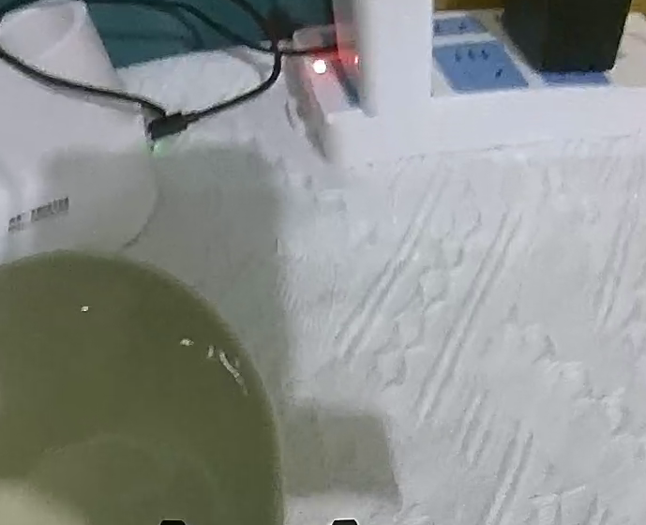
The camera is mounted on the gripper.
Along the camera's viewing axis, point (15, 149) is 20.4 cm out.
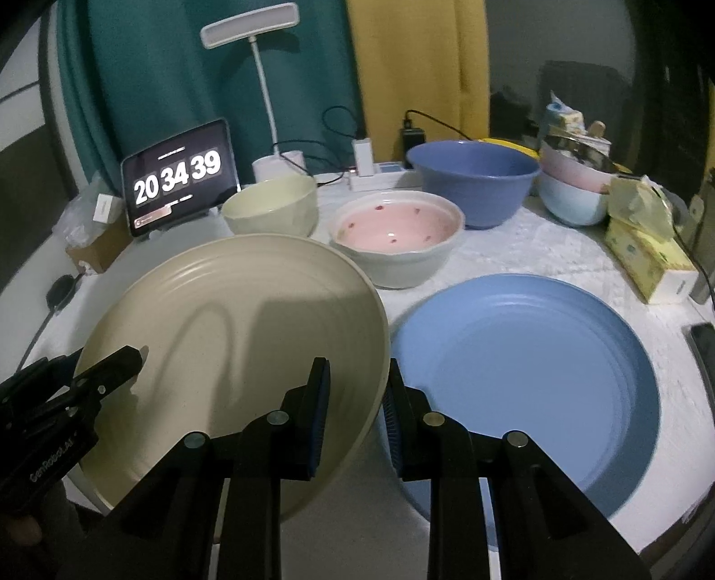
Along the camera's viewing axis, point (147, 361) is 13.4 cm out.
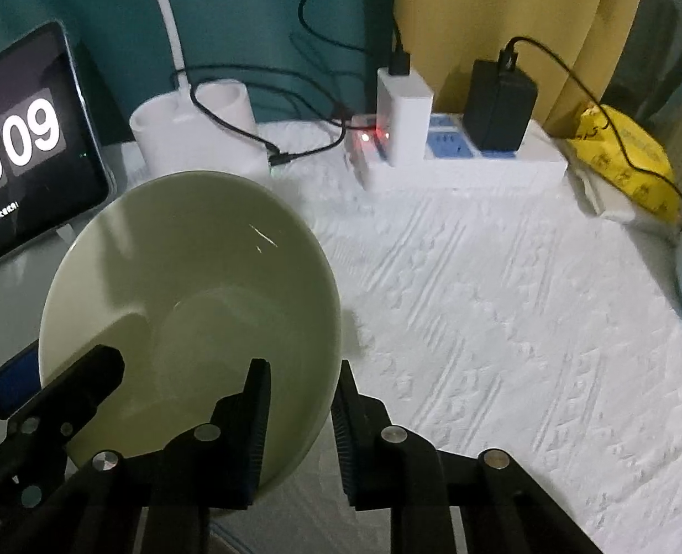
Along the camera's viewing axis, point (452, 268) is 21.4 cm out.
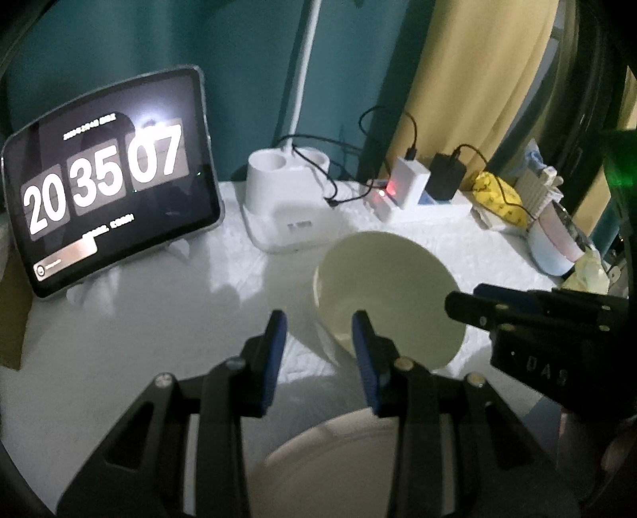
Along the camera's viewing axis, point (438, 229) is 32.4 cm out.
